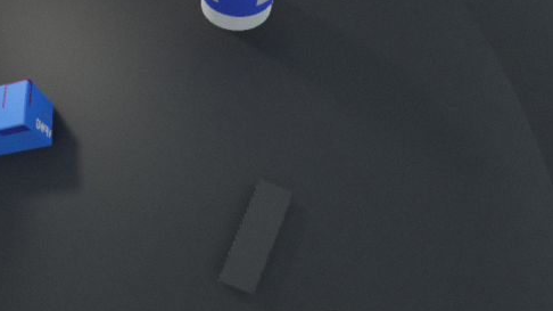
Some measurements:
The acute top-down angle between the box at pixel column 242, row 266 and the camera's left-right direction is 69°.
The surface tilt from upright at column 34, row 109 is 0°.
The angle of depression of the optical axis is 70°.
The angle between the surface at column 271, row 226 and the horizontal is 0°.
